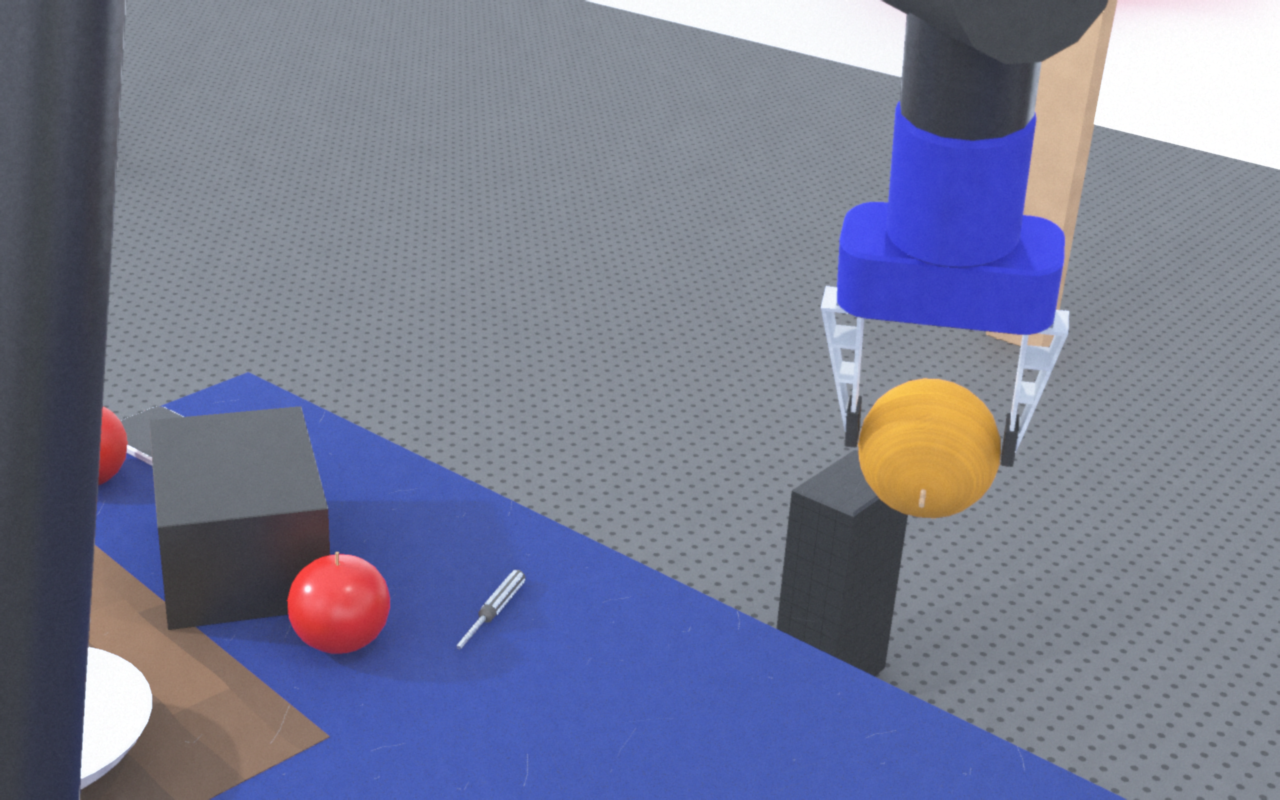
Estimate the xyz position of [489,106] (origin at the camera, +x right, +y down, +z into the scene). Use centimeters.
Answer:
(-47.9, -93.4, 501.7)

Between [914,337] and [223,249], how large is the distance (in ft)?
5.492

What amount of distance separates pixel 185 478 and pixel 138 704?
203 mm

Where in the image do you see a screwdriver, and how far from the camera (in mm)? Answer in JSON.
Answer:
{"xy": [496, 602], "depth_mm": 1209}

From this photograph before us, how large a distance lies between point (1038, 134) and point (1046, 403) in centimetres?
57.8

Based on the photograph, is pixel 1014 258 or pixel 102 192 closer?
pixel 102 192

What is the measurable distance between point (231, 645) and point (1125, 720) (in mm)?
1618

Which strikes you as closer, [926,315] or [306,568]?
[926,315]

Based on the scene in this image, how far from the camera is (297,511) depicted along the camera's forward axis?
116.1 cm

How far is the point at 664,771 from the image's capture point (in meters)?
1.063

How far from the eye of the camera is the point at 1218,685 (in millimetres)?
2463

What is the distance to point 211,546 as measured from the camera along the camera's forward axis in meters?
1.152

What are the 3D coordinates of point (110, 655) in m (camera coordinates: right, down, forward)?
(-0.363, 0.175, 1.081)

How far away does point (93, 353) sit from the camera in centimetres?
59.5

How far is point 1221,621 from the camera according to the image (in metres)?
2.622

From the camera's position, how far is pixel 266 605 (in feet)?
3.901

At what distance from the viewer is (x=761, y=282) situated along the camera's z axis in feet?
12.569

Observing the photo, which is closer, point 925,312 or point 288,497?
point 925,312
